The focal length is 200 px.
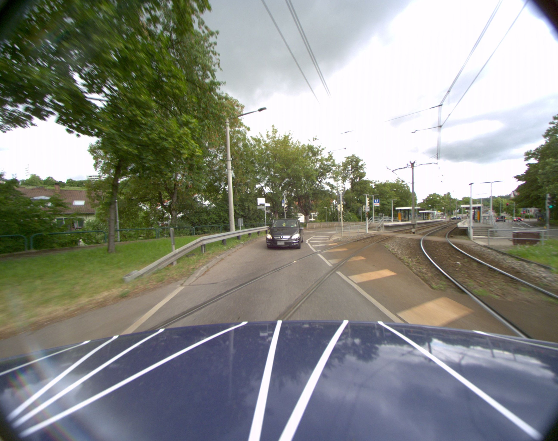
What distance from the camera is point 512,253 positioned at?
26.7ft

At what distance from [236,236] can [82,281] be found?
263 inches

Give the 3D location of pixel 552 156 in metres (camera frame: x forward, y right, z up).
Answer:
(30.24, 41.98, 10.27)

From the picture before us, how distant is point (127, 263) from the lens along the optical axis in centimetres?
671

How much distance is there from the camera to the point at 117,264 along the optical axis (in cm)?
647

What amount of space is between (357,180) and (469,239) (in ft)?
99.7

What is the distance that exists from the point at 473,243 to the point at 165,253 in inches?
726

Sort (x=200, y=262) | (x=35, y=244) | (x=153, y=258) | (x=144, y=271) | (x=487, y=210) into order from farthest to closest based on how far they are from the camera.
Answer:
(x=487, y=210), (x=35, y=244), (x=153, y=258), (x=200, y=262), (x=144, y=271)

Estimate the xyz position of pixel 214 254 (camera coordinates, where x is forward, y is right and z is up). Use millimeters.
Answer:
(8097, -2699, -1300)

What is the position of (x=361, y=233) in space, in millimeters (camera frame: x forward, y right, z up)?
(20403, 8459, -1110)

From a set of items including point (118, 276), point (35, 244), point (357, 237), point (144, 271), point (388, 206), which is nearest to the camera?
point (118, 276)

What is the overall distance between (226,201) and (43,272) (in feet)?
54.1

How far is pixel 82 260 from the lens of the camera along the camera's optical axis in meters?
7.09

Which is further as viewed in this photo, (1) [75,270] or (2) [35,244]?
(2) [35,244]

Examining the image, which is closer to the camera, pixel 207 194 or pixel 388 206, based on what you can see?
pixel 207 194

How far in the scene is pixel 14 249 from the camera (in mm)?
9318

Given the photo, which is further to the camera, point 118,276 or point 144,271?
point 144,271

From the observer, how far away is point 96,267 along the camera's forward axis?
244 inches

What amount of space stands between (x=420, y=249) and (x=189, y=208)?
692 inches

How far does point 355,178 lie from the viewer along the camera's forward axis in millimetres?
41479

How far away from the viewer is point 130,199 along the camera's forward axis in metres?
16.9

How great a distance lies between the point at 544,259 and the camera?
23.2ft

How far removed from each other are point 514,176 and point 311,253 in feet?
195
